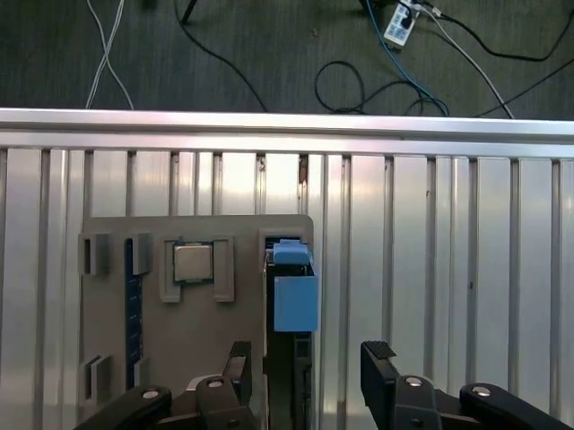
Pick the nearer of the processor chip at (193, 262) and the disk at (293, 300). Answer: The nearer one is the disk.
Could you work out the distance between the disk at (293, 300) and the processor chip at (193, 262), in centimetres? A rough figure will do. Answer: Best guess: 16 cm.
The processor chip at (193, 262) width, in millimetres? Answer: It measures about 32 mm.
